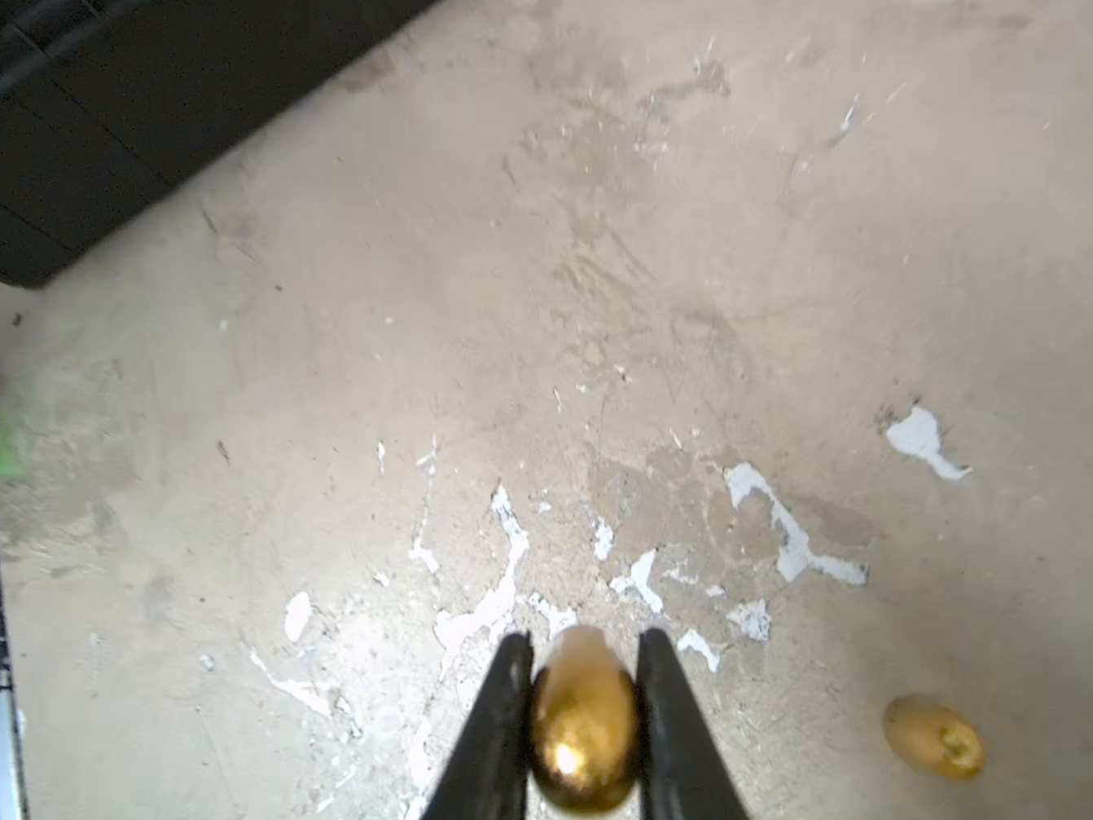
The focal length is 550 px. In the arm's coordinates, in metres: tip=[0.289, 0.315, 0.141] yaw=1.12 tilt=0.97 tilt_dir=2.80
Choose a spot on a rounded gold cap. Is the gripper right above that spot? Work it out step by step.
Rounded gold cap: at (582, 728)
Spot straight below the gripper: (580, 664)
Gap right in the picture ~ 0.004 m
Gap up in the picture ~ -0.007 m
Picture right, in the arm's axes = (cos(yaw), sin(yaw)) = (cos(1.12), sin(1.12)) = (0.436, 0.900)
Picture up, in the arm's axes = (-sin(yaw), cos(yaw)) = (-0.900, 0.436)
Move = gap right * picture right + gap up * picture up = 0.004 * (0.436, 0.900) + (-0.007) * (-0.900, 0.436) = (0.008, 0.001) m
Goal = tip + move = (0.289, 0.315) + (0.008, 0.001) = (0.297, 0.316) m
Distance to move = sqrt(0.008**2 + 0.001**2) = 0.008 m
Lined up (within 0.02 m)? 0.008 < 0.02, so yes
